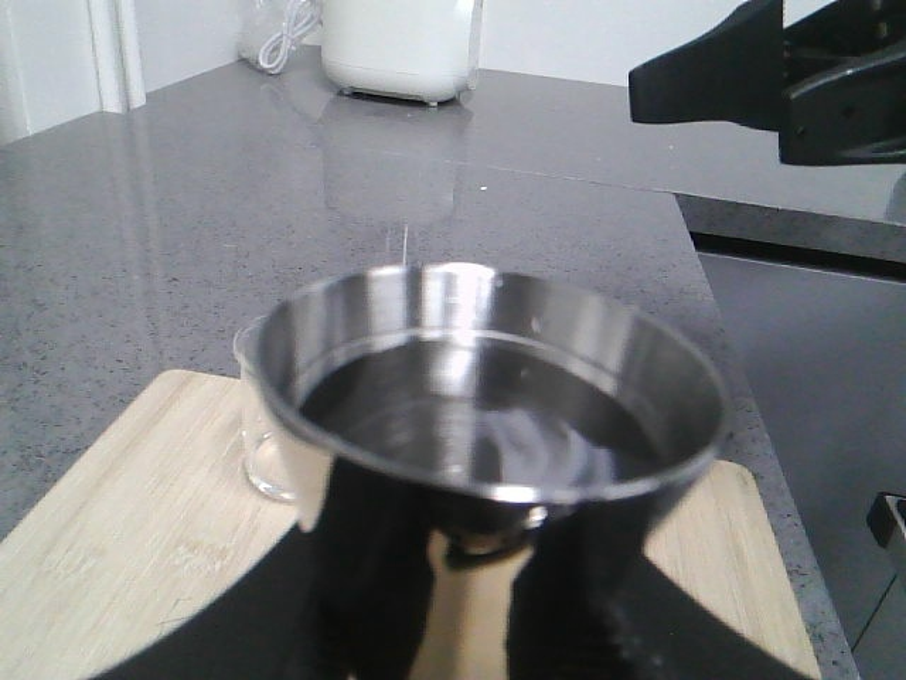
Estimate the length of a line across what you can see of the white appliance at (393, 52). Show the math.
Physical span ~ 20.8 cm
Edge pixels: (322, 52), (477, 52)
Apparent span = 477 - 322 = 155 px
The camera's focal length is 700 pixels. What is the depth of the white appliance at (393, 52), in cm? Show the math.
Depth = focal length * physical span / apparent span = 700 * 20.8 / 155 = 93.9 cm
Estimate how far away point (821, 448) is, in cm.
84.7
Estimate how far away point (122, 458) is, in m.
0.281
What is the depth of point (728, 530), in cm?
27.9
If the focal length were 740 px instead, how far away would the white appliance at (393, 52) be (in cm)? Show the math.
Depth = focal length * physical span / apparent span = 740 * 20.8 / 155 = 99.3 cm
